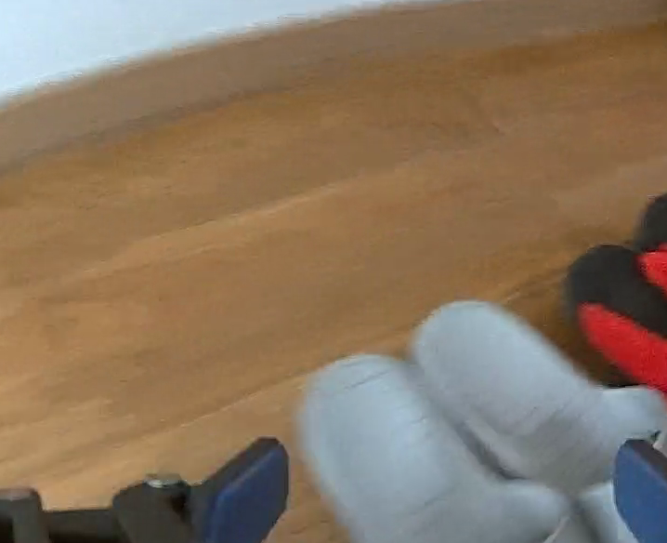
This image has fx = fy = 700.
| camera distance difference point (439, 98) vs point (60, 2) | 0.08m |
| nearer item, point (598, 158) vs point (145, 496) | point (145, 496) |
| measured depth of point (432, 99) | 0.55m |
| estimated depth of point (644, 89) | 0.58m |
